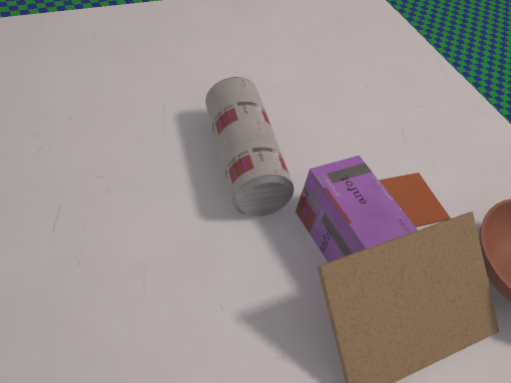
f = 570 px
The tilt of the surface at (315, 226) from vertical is 0°.
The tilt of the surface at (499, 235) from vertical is 50°.
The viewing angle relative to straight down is 42°.
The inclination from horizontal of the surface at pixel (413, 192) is 0°.
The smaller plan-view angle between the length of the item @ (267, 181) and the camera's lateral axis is 76°.
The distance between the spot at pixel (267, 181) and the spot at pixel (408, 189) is 16.3 centimeters.
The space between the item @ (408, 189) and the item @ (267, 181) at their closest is 9.1 centimeters.
